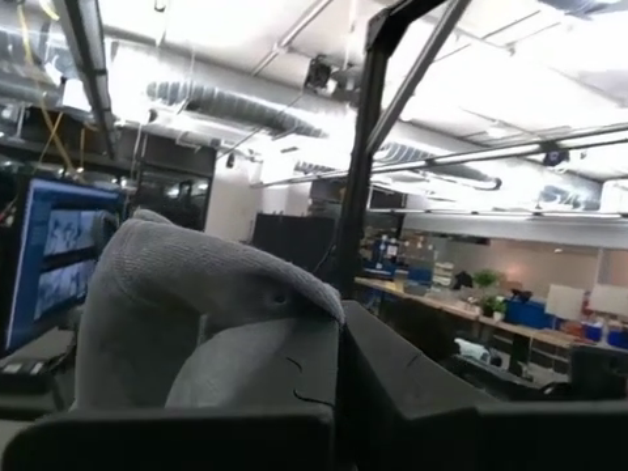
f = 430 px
The depth of pixel (72,46) is 2.42 m.
The depth of pixel (7,156) is 5.21 m.
The depth of pixel (595,242) is 5.02 m.
The depth of pixel (449,96) is 4.18 m.
The depth of pixel (41,374) is 1.00 m.
The depth of pixel (56,352) is 1.20 m.
The vector from pixel (595,242) to pixel (56,352) has a length of 5.53 m.
